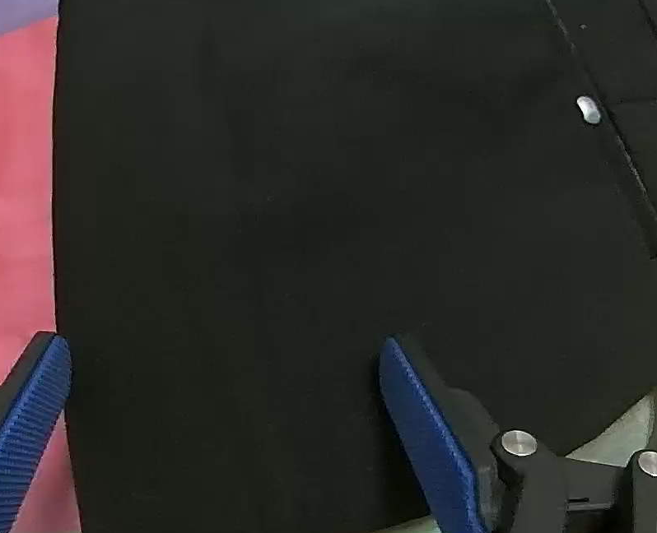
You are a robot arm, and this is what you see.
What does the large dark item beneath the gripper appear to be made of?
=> Fabric or a similar flexible material
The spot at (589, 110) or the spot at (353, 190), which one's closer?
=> the spot at (353, 190)
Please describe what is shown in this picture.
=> A gripper with blue textured finger pads is positioned above a large black item, with a pink area along the left side and a small pale object near the upper right.
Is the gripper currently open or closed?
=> The gripper is open.
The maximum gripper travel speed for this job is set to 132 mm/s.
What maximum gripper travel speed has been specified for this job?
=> 132 mm/s
